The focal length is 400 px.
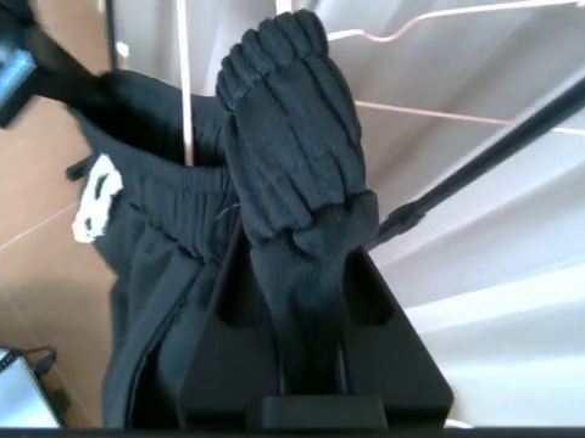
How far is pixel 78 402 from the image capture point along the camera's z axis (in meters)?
1.004

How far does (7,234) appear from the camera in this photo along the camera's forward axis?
109.8cm

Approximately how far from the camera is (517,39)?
578 mm

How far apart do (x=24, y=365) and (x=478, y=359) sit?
43.68 inches

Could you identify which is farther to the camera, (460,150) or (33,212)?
(33,212)

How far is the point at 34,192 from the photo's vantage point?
117.1 cm

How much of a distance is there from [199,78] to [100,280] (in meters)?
0.701

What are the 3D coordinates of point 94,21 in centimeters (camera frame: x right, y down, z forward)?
(-79.9, -80.2, 152.1)

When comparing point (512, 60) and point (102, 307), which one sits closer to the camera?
point (512, 60)

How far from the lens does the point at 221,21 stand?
0.980 metres

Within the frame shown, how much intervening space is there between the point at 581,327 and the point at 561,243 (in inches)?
7.98

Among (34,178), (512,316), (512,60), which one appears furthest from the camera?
(34,178)

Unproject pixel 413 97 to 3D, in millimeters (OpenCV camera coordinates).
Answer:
(227, -228, 760)

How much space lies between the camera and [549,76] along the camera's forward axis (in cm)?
56.9

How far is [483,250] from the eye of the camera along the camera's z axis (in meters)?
0.851

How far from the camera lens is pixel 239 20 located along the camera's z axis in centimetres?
93.7

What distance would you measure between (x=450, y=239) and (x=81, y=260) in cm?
102.3

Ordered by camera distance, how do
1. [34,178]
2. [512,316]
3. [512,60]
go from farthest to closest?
[34,178], [512,316], [512,60]

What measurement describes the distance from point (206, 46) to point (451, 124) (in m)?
0.720

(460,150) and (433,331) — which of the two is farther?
(433,331)

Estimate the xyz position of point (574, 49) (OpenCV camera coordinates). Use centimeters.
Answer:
(36.3, -22.0, 53.5)

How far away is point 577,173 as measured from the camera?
62.8 centimetres

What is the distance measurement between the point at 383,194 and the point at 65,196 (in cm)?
97.3
